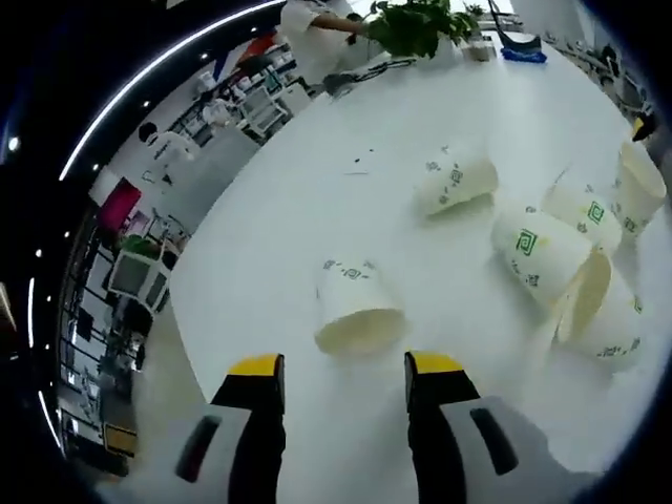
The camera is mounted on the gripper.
[INFO] the point at (420,184) depth (metres): 0.204
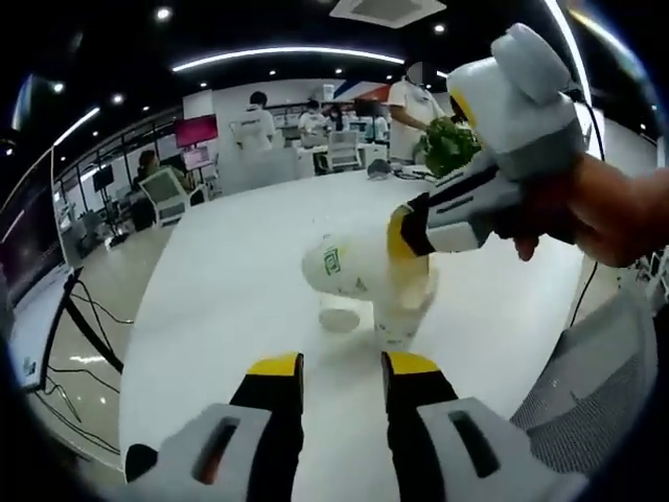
[INFO] the point at (489,253) depth (metres): 0.440
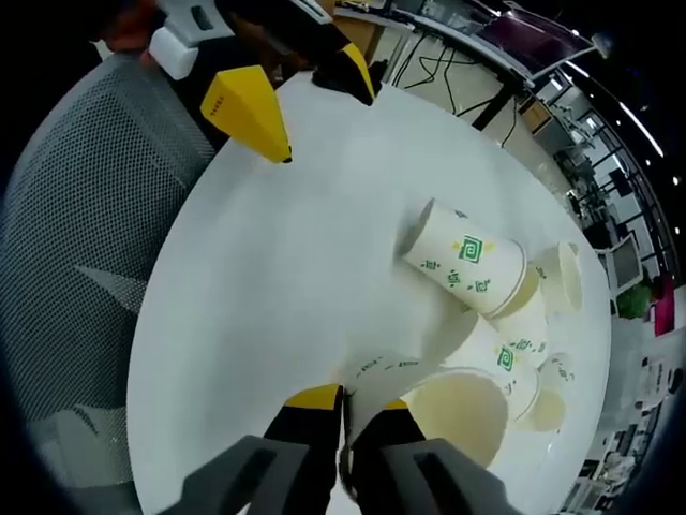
[INFO] the point at (337,310) depth (metres): 0.162
